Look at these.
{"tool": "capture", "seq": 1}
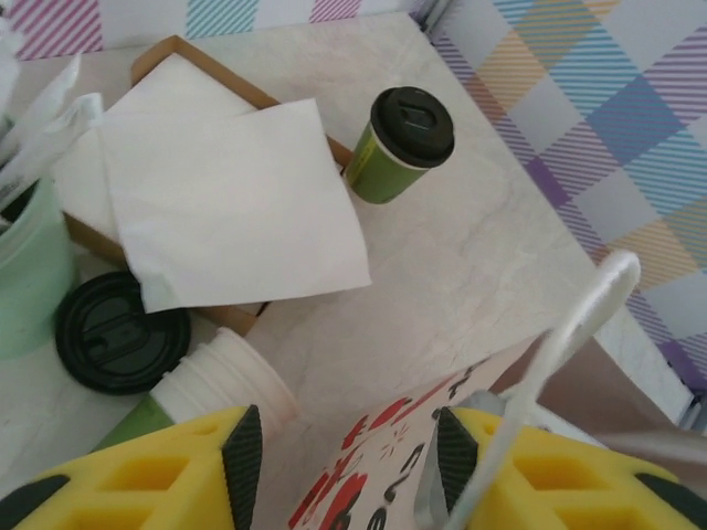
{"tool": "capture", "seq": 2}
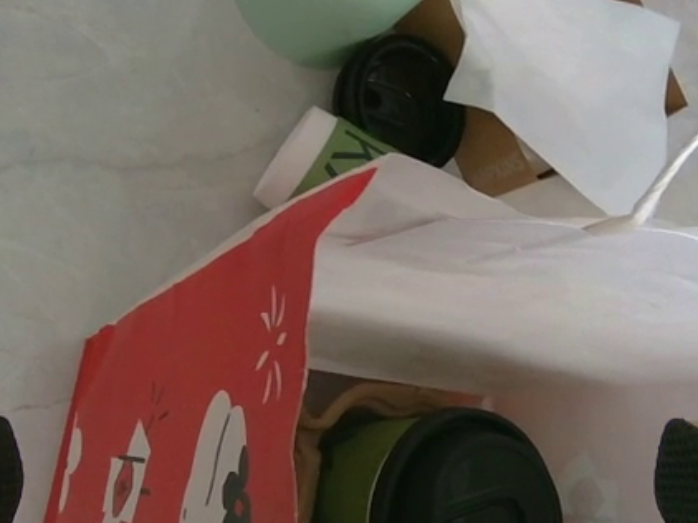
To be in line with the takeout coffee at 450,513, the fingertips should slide 45 mm to the right.
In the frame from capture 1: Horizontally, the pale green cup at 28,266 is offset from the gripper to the left.
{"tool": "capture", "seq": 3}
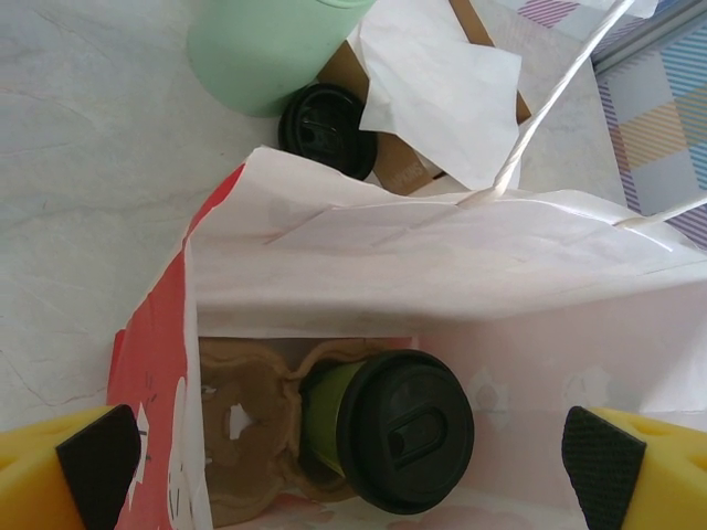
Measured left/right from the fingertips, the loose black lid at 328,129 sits 16 mm to the left.
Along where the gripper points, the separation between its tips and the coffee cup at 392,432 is 102 mm.
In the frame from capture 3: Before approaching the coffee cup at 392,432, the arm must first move 24 mm to the right and 110 mm down.
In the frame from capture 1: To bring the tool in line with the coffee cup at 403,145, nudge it right.
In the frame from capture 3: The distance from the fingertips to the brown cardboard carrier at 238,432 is 238 mm.
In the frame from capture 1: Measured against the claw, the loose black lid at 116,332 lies left.
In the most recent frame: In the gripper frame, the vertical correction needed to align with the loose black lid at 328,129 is 13 mm up.
